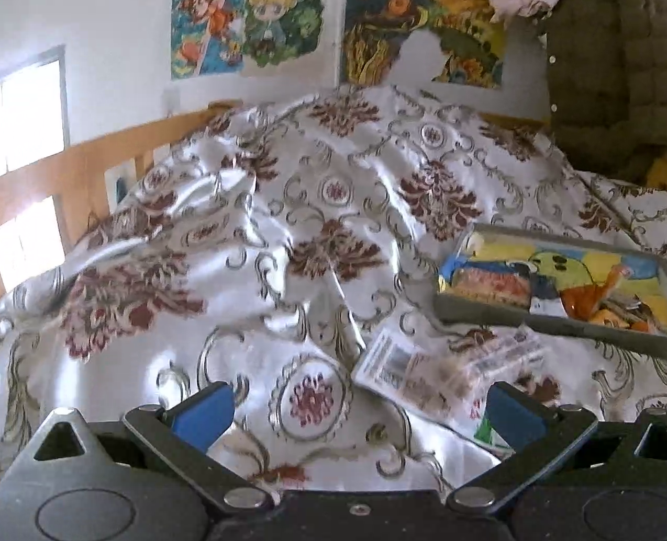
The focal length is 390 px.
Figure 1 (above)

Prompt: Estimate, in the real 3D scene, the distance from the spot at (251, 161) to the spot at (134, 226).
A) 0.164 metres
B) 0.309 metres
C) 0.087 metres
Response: B

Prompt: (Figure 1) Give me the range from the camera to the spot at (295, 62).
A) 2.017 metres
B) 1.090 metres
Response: B

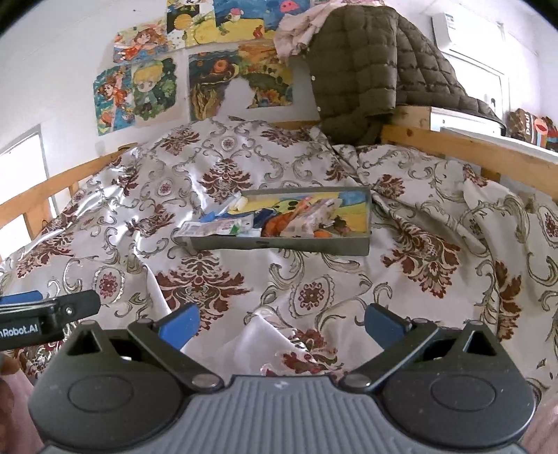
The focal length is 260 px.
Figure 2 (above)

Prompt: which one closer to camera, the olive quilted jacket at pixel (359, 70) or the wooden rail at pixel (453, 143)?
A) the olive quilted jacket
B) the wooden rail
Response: B

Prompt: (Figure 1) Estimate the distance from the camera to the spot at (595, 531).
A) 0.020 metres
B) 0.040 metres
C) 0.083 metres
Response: B

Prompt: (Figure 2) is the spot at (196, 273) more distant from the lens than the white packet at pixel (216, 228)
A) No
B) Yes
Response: A

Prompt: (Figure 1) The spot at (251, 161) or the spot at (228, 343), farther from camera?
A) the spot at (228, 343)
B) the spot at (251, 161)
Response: B

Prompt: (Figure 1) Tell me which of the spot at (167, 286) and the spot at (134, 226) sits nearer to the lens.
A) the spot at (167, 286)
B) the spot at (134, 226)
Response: A

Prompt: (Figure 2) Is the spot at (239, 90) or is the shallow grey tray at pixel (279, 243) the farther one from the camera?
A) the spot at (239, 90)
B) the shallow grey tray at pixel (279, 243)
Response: A

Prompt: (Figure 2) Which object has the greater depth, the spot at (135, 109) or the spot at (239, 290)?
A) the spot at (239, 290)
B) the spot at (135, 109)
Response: B

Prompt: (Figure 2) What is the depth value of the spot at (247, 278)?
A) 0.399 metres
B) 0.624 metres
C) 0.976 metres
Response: A

